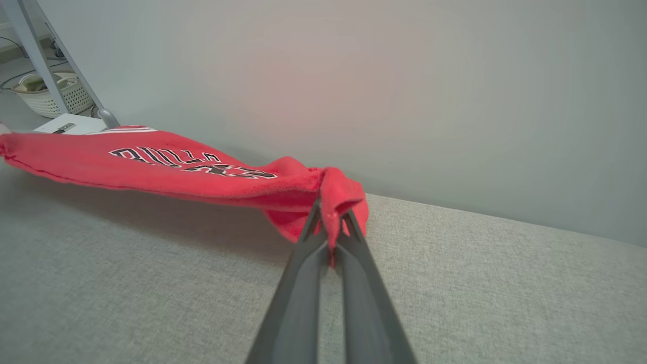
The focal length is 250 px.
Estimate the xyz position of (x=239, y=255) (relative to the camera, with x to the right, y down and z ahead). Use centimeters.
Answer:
(-6.5, 5.8, 19.4)

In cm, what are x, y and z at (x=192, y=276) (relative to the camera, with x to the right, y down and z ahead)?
(-9.5, 7.0, 17.9)

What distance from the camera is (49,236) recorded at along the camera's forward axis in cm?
20.1

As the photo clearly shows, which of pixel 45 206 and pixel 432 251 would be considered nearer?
pixel 432 251

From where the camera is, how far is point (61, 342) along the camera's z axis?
142mm

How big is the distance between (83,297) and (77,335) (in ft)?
0.090

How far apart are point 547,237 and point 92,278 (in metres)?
0.382

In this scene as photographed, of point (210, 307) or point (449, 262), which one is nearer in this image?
point (210, 307)

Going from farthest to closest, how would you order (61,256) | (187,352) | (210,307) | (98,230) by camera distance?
(98,230)
(61,256)
(210,307)
(187,352)

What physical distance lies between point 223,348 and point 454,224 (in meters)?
0.211

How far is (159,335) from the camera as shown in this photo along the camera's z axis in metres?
0.149

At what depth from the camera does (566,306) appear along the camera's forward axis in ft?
0.562

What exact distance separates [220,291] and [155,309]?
0.041 m

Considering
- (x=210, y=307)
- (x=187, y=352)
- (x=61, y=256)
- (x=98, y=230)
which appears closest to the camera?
(x=187, y=352)

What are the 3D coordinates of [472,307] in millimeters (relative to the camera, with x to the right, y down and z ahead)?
(105, 88, 169)

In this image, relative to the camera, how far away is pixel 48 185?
24.9cm

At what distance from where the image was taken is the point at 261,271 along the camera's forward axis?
184 mm

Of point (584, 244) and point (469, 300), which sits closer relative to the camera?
point (469, 300)

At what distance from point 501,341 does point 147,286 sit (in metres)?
0.240

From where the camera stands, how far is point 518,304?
0.562 feet

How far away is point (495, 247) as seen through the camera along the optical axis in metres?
0.212

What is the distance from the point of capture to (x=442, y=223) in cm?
23.2
